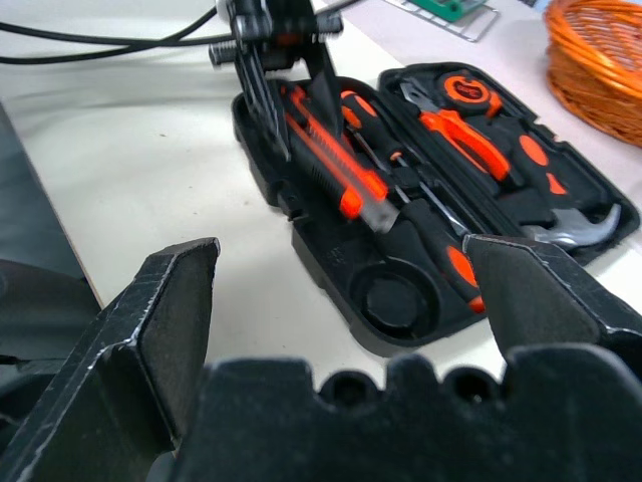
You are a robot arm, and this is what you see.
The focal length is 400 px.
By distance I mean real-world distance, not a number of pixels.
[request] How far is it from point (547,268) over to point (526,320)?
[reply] about 12 mm
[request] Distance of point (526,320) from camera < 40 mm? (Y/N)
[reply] N
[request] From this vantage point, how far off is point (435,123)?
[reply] about 342 mm
